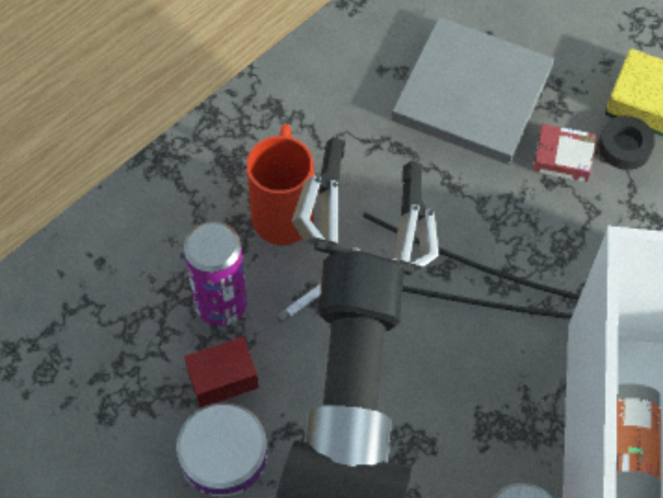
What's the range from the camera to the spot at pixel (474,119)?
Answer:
1.47 metres
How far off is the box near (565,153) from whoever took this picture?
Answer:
1.45 metres
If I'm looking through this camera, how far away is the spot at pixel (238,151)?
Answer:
1.47 metres
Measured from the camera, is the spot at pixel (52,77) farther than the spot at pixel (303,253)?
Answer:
yes
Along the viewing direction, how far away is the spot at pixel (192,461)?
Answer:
1.28 metres
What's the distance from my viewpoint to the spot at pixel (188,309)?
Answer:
1.38 metres
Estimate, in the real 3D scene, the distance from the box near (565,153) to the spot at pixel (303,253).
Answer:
0.30 metres
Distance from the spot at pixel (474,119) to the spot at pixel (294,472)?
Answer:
0.60 metres
